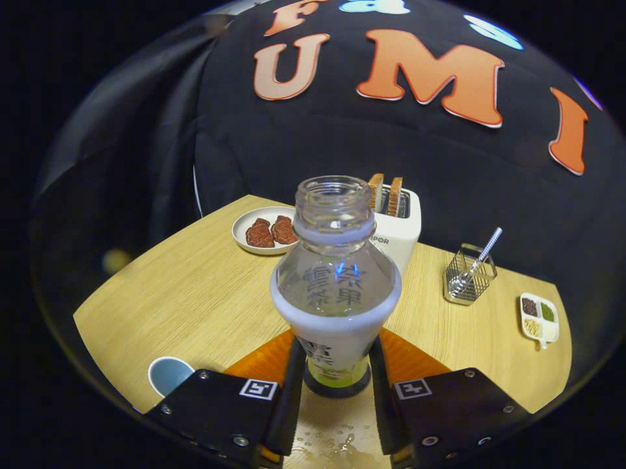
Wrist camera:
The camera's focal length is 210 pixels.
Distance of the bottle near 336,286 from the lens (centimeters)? about 7.8 centimeters
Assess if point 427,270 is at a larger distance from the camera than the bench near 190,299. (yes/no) yes
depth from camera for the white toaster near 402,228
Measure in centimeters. about 26.2 centimeters
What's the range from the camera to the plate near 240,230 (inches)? about 20.9 inches
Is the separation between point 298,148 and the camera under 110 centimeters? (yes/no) yes
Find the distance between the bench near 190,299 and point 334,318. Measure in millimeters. about 380 millimeters
